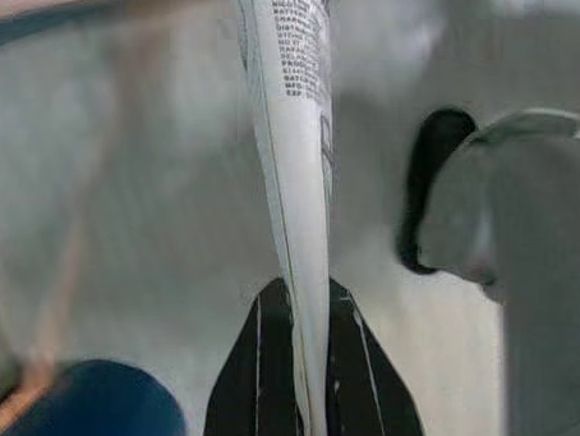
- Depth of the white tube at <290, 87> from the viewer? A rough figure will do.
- 10 centimeters
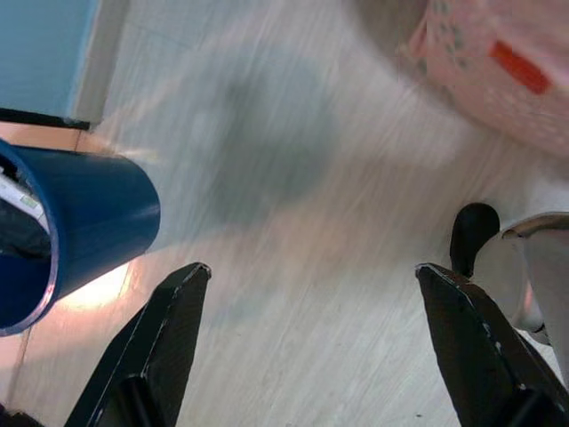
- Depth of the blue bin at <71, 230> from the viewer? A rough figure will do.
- 45 centimeters
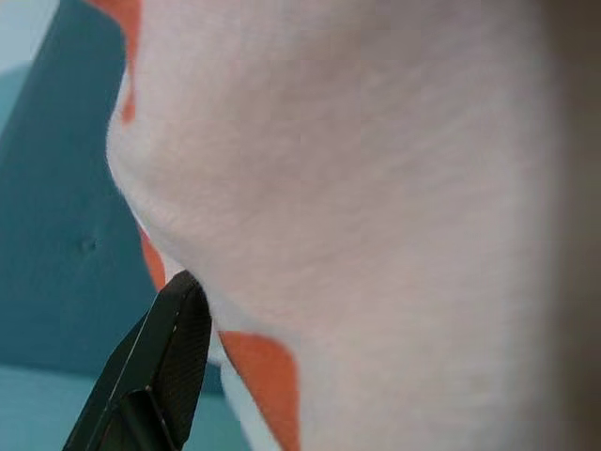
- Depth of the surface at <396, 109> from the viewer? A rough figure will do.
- 6 centimeters
